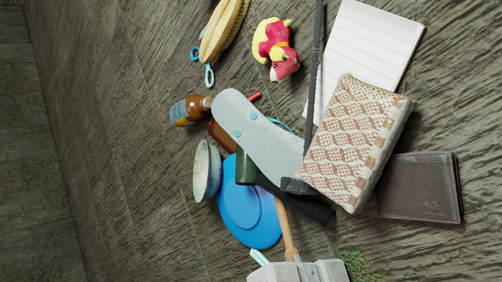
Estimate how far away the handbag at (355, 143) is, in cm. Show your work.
Edges: (384, 89), (328, 198)
True size across the line of sight: about 18.5 cm
Size in pixels = sqrt((384 - 328)^2 + (198 - 89)^2) = 123 px
Focal length: about 360 px
Depth = focal length * true size / size in pixels = 360 * 18.5 / 123 = 54.1 cm
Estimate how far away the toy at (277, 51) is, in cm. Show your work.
Edges: (275, 17), (275, 82)
True size across the line of sight: about 12.0 cm
Size in pixels = 82 - 17 = 65 px
Depth = focal length * true size / size in pixels = 360 * 12.0 / 65 = 66.5 cm
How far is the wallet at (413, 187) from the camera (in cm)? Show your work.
Edges: (375, 187), (460, 187)
True size across the line of sight: about 11.9 cm
Size in pixels = 460 - 375 = 85 px
Depth = focal length * true size / size in pixels = 360 * 11.9 / 85 = 50.4 cm
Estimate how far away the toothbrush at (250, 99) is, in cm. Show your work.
Edges: (208, 123), (261, 93)
True size across the line of sight: about 13.9 cm
Size in pixels = sqrt((261 - 208)^2 + (123 - 93)^2) = 61 px
Depth = focal length * true size / size in pixels = 360 * 13.9 / 61 = 82.0 cm
